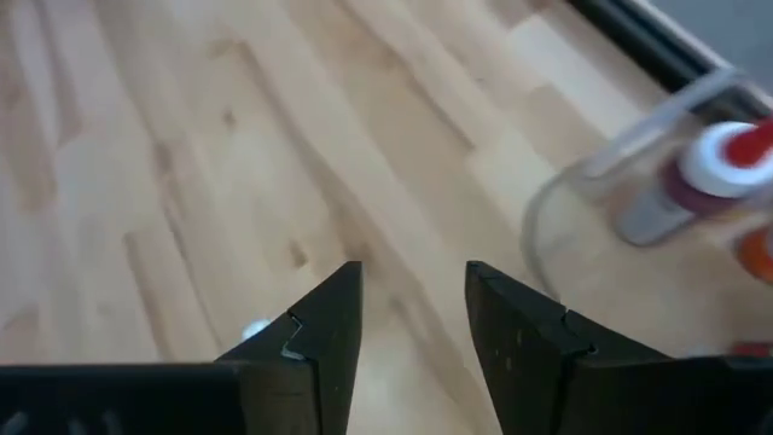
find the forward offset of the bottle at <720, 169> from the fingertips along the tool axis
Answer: Around 5.3 cm.
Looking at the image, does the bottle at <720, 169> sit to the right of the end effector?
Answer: Yep.
